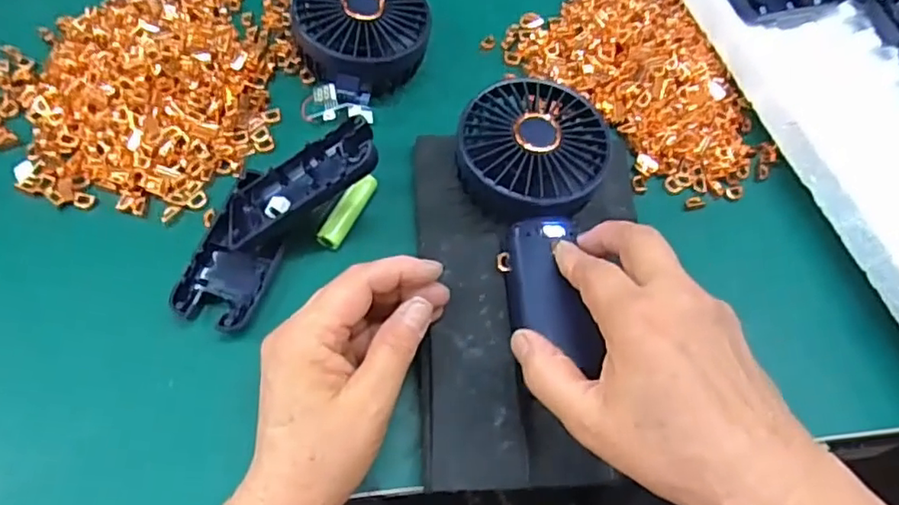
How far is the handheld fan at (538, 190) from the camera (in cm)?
34.2
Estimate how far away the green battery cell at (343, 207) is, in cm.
36.6
